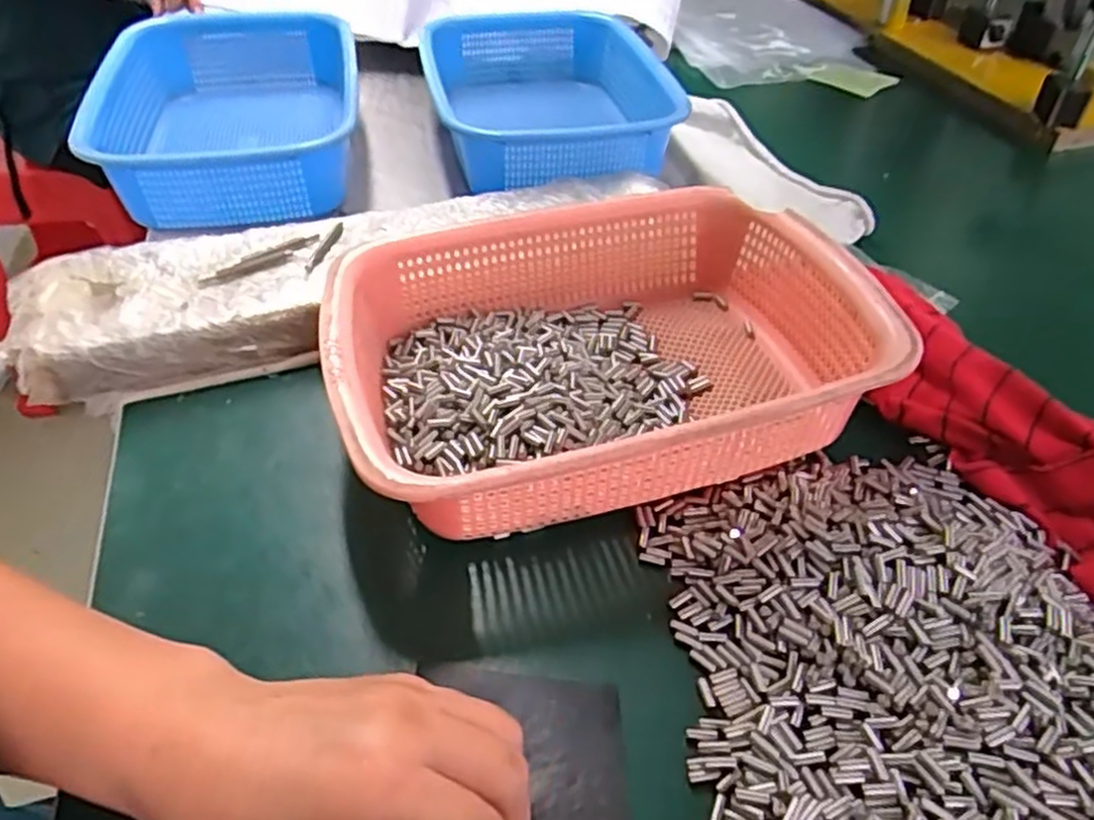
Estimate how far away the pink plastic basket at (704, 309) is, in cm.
44.3
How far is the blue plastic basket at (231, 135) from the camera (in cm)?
67.1
